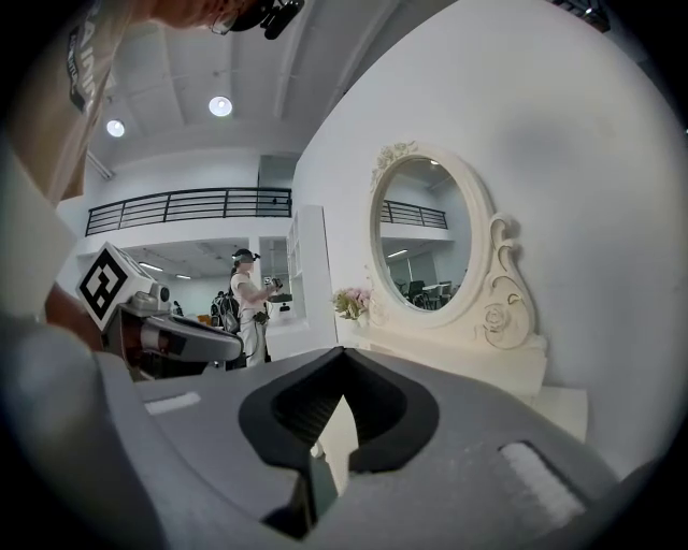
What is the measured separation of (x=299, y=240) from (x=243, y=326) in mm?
1021

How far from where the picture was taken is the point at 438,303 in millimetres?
479

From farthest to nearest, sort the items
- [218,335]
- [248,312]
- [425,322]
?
[248,312] > [425,322] > [218,335]

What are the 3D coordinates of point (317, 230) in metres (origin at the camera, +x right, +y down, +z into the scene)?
(-0.241, -0.363, 1.417)

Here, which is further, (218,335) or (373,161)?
(373,161)

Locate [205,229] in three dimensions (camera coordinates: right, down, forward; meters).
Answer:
(-2.753, -0.828, 2.612)

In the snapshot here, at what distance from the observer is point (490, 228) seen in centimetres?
29.0

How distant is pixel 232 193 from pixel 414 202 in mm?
3917

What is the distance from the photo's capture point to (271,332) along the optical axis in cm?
127.0

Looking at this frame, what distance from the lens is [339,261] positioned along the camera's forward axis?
1176mm

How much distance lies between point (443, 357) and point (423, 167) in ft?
1.944

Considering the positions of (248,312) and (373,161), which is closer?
(373,161)

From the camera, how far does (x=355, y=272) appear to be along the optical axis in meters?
0.948

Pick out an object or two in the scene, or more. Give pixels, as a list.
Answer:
- mirror (421,230)

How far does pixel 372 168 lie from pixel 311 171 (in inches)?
57.32

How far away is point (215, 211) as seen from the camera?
279.4cm

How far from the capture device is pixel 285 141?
3.170m

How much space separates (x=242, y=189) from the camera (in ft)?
9.917
